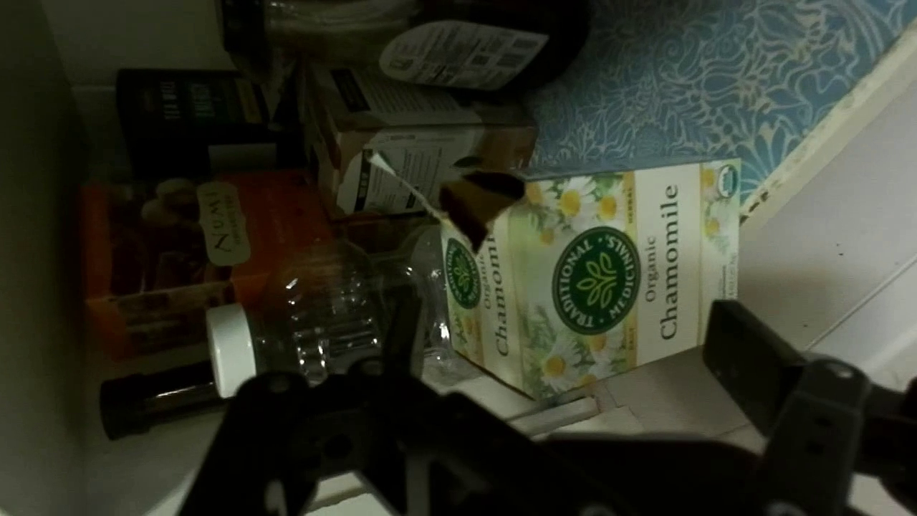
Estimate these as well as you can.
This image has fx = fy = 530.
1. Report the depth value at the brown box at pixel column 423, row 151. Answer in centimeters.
approximately 31.1 cm
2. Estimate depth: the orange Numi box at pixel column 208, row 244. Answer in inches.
approximately 11.8 in
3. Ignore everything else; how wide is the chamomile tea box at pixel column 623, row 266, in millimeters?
approximately 78 mm
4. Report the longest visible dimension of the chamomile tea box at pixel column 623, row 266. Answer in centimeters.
approximately 12.7 cm
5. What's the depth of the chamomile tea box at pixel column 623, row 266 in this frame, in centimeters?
approximately 19.7 cm
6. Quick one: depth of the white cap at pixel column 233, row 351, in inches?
approximately 8.6 in
